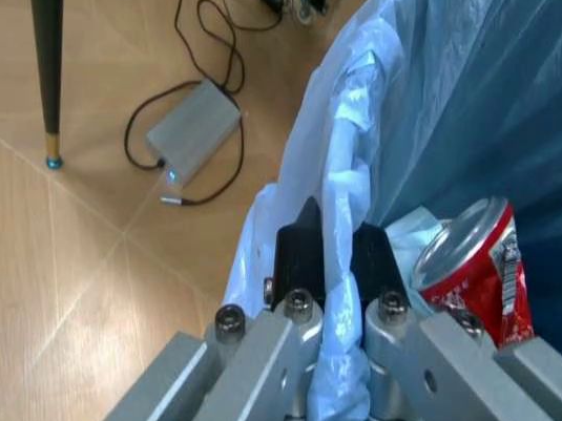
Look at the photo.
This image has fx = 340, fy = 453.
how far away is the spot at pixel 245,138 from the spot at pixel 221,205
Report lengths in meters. 0.202 m
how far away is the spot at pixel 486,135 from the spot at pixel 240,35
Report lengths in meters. 1.159 m
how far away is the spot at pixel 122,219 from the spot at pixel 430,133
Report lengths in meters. 0.820 m
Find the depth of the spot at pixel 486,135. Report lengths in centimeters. 18.3 cm
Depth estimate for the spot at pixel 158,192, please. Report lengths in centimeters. 90.8 cm
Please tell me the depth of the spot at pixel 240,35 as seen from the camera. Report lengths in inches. 48.2 in
